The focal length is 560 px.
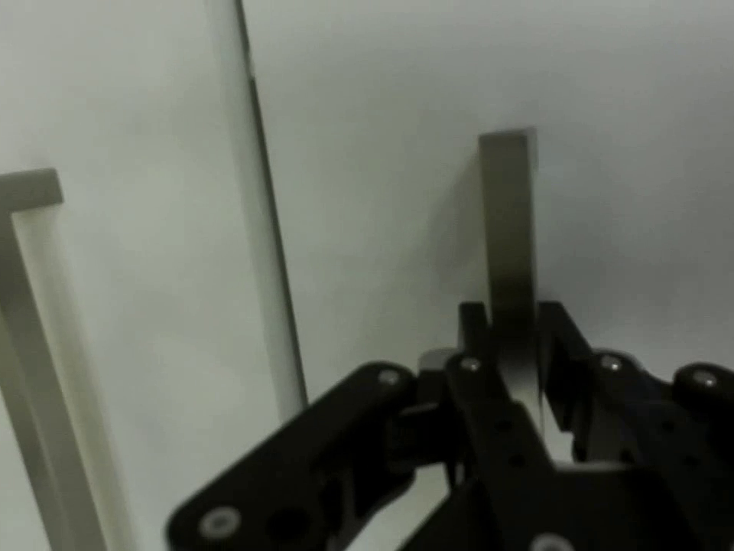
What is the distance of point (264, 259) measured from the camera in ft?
0.659

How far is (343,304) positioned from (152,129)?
0.090 metres

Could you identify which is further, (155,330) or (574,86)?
(155,330)

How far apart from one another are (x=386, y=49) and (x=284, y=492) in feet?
0.419

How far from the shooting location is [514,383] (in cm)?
14.5

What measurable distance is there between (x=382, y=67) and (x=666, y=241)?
0.096m

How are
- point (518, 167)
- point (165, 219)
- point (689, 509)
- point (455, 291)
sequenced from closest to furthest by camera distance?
point (689, 509) → point (518, 167) → point (455, 291) → point (165, 219)

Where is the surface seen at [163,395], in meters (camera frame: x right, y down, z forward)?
(-0.080, 0.048, 0.230)

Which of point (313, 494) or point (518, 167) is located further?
point (518, 167)

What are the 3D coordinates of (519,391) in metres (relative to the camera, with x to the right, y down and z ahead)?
(0.040, 0.031, 0.145)

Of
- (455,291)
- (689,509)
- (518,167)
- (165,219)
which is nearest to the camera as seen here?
(689,509)

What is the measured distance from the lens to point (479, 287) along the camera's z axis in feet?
0.569

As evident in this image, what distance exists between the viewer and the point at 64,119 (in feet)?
0.690

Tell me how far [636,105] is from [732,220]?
43mm

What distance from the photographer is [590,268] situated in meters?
0.157

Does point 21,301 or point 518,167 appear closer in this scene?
point 518,167

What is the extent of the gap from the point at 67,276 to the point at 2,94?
6.9cm

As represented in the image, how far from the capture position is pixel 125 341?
0.747ft

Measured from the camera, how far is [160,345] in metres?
0.223

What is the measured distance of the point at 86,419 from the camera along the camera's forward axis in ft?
0.770

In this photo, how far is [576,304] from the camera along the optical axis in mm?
161

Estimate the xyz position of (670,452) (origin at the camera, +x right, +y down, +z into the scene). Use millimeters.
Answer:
(49, 29, 87)

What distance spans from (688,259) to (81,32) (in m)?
0.209
